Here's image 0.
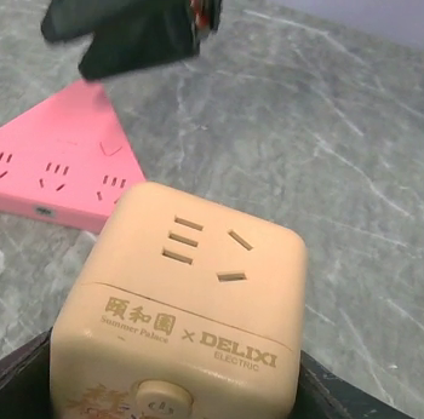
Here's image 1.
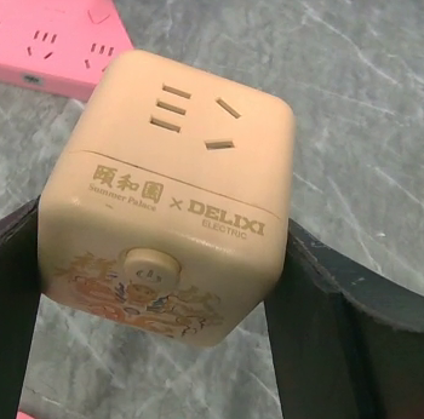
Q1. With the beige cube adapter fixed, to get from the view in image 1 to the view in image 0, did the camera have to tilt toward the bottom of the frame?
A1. No

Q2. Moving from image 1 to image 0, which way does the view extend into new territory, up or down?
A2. Up

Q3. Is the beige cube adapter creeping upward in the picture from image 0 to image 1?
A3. Yes

